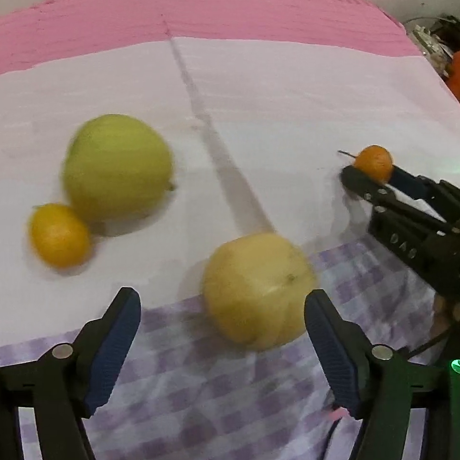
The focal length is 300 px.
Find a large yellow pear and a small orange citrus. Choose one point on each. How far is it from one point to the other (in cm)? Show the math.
Large yellow pear: at (258, 279), depth ≈ 14.1 cm
Small orange citrus: at (61, 240), depth ≈ 14.0 cm
Gap in the image plane ≈ 10.5 cm
Depth gap = 14.1 - 14.0 = 0.1 cm
Total distance = √(gap in the image plane² + depth gap²) = √(10.5² + 0.1²) = 10.5 cm
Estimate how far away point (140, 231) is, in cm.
18.4
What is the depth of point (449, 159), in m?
0.288
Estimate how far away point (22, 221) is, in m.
0.167
